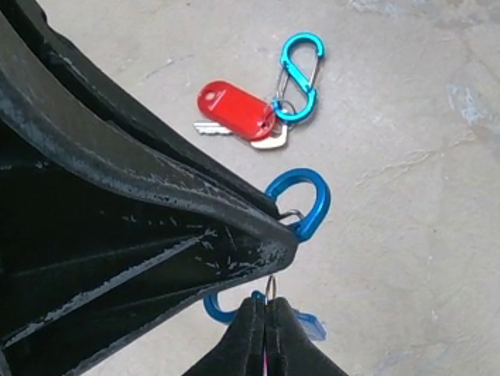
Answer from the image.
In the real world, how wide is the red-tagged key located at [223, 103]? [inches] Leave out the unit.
0.9

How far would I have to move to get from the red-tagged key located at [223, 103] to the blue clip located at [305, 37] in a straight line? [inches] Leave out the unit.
2.2

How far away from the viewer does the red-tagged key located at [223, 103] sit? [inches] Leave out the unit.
11.9

